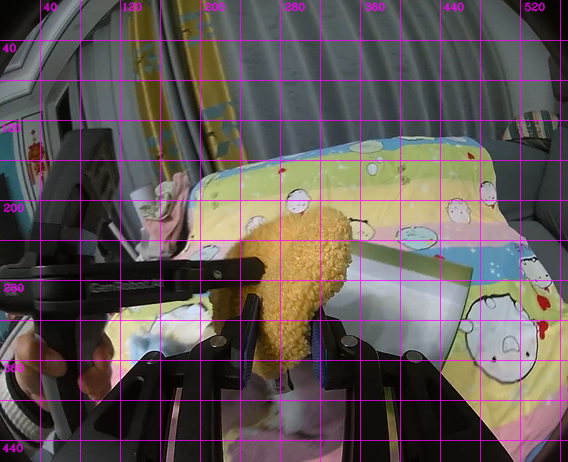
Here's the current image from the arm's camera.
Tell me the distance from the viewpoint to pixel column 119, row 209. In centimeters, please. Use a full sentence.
The estimated depth of pixel column 119, row 209 from the camera is 136.8 centimetres.

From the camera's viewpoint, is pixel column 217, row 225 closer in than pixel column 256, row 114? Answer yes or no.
yes

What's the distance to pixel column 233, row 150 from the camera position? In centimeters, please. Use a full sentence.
Looking through the camera, pixel column 233, row 150 is about 104.2 centimetres away.

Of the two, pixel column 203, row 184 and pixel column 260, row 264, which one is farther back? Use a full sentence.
Measured from the camera, the farther of pixel column 203, row 184 and pixel column 260, row 264 is pixel column 203, row 184.

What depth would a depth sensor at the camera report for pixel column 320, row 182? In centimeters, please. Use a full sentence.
Relative to the camera, pixel column 320, row 182 sits at a depth of 57.9 centimetres.

